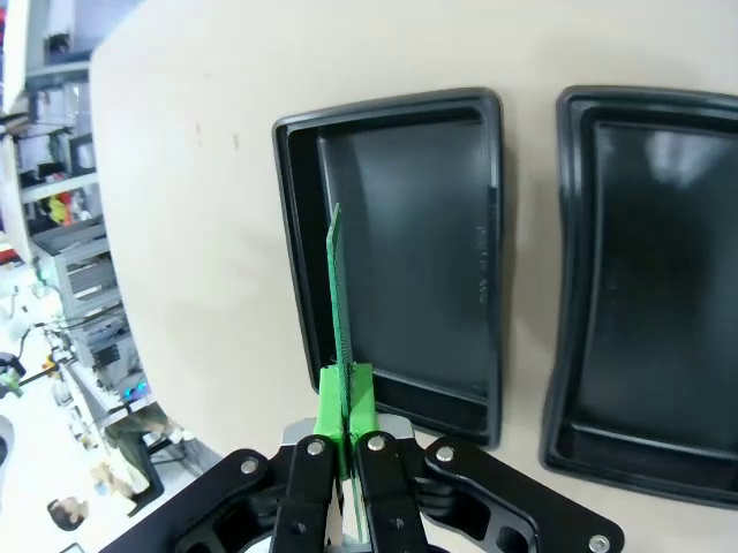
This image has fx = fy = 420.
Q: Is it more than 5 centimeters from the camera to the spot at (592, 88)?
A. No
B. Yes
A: B
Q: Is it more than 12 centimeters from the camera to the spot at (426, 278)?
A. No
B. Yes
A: B
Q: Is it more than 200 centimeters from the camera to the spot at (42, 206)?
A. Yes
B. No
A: A
